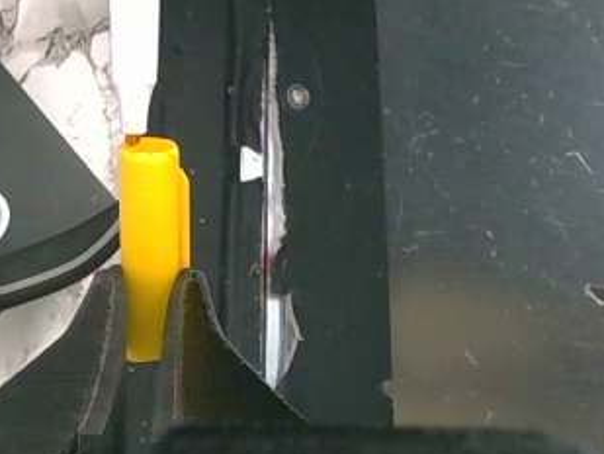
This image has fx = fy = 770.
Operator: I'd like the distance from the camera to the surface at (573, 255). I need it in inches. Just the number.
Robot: 17
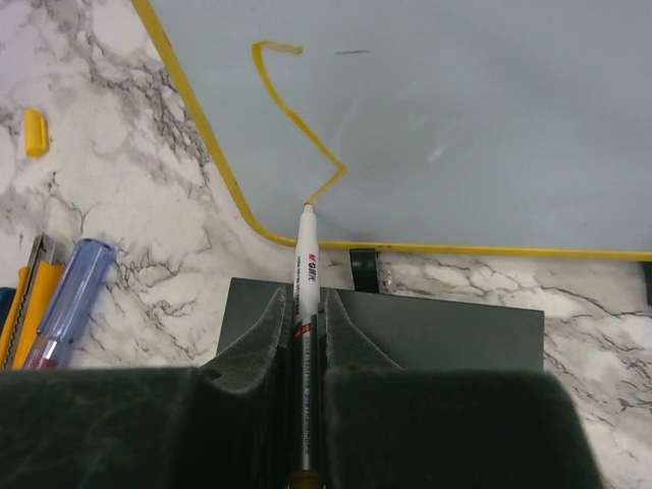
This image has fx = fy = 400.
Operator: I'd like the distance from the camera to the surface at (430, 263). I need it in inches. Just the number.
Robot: 9
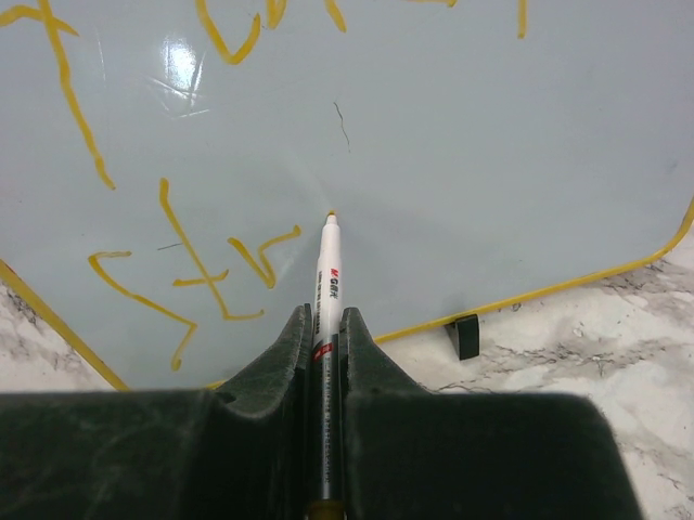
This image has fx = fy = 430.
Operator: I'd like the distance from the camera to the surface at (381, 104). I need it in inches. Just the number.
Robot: 7
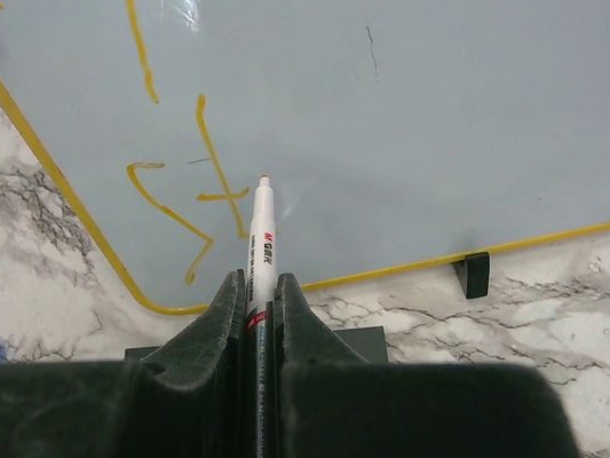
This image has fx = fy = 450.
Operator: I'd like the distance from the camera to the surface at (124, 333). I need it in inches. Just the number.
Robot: 12
